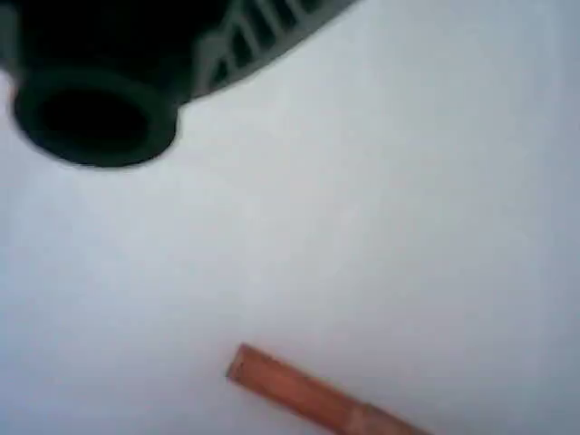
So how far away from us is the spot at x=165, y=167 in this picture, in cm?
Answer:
22 cm
